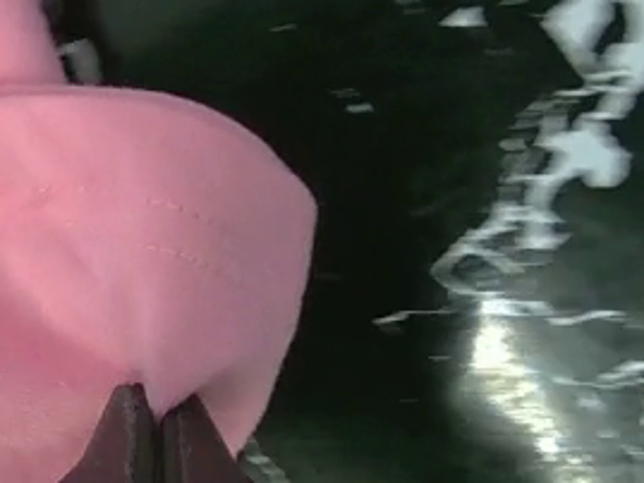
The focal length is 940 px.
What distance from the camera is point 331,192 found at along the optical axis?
0.553 feet

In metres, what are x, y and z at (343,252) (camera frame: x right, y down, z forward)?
(0.003, 0.002, 0.170)

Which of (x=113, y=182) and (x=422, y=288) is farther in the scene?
(x=422, y=288)

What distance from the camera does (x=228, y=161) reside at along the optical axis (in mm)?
139

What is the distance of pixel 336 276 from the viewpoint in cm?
17.0

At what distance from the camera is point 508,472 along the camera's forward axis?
0.564 ft

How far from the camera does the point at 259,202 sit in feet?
0.460

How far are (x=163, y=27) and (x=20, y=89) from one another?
3.4cm

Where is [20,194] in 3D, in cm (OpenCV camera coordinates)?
(-4.7, -0.7, 14.1)

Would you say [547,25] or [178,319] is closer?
[178,319]

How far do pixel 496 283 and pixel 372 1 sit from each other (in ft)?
0.173

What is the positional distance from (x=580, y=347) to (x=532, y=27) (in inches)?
2.15

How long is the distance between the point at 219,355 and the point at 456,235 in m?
0.053

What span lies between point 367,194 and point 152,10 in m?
0.050

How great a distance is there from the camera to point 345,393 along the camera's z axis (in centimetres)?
17.2

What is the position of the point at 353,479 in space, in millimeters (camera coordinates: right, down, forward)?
(6, 44, 174)

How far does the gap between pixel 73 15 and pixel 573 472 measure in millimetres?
121

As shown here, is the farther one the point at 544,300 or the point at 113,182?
the point at 544,300

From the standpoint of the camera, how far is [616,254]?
0.546 ft

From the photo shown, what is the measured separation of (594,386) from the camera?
0.555ft

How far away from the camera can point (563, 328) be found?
16.8 centimetres
